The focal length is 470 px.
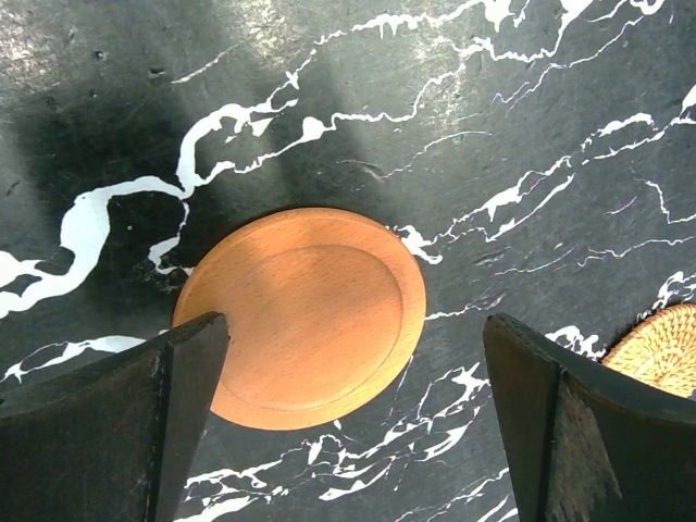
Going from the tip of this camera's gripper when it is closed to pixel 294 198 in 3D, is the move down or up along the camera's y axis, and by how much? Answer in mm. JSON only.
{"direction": "up", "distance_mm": 39}

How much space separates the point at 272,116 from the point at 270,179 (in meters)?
0.02

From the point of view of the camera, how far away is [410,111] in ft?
0.49

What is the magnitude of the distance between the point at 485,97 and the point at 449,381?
0.12 meters

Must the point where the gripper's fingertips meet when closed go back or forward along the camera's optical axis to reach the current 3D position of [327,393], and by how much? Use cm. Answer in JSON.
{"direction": "forward", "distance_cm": 2.7}

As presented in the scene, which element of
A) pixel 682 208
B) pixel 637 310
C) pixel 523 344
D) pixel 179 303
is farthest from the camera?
pixel 637 310

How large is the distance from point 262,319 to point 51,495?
0.09m

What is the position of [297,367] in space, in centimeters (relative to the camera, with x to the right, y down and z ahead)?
(-1.8, 3.7, 16.8)

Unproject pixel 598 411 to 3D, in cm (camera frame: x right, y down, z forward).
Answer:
(4.0, 2.4, 7.3)

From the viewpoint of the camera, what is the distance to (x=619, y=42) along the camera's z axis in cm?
16.3

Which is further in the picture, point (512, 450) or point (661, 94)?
point (661, 94)

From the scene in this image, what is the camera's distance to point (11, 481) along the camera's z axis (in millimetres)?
65

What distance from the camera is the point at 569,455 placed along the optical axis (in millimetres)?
84

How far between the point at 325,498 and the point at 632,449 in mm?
187

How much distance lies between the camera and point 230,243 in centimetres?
14.4

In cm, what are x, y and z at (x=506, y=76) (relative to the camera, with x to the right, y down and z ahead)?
(5.3, -6.2, 15.5)

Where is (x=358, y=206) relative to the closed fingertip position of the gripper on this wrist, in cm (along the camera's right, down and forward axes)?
(0.3, -3.8, 1.0)

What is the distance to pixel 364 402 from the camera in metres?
0.18

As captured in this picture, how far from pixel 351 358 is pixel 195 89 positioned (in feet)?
0.34

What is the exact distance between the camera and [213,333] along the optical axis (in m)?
0.14

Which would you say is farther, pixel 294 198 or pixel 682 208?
pixel 682 208

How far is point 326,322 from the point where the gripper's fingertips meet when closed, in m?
0.02

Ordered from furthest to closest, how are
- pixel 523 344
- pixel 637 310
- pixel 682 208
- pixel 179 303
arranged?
pixel 637 310 → pixel 682 208 → pixel 179 303 → pixel 523 344

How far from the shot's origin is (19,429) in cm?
6.6

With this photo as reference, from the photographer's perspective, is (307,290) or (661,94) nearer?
(307,290)

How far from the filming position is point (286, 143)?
0.14 m

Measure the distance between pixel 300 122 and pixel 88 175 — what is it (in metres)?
0.06
